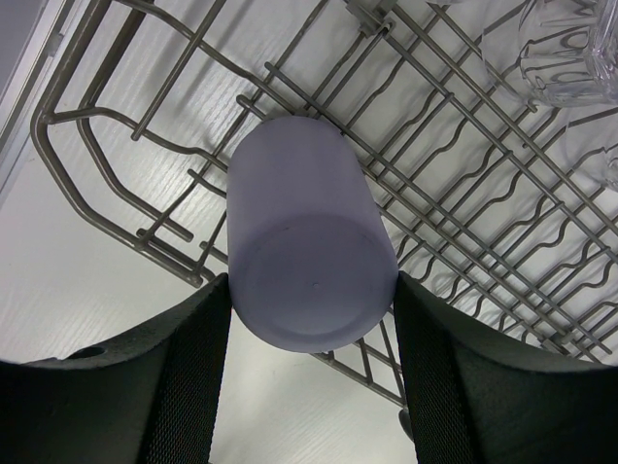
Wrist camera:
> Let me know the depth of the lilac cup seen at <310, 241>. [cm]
12.5 cm
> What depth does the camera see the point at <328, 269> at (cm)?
13.0 cm
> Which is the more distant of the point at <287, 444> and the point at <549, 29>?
the point at <287, 444>
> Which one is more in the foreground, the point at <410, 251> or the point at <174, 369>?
the point at <174, 369>
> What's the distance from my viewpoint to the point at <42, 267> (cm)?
29.0 cm
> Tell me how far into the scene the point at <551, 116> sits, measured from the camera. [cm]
25.0 cm
